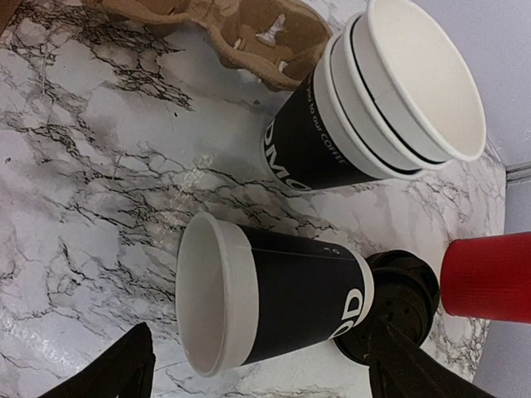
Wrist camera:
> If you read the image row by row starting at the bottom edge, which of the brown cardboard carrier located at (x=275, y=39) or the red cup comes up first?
The red cup
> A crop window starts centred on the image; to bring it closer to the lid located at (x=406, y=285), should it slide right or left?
Right
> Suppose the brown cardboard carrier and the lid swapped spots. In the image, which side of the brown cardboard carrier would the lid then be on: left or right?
Left
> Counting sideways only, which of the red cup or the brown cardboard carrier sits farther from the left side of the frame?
The red cup
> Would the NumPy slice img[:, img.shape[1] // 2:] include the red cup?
Yes
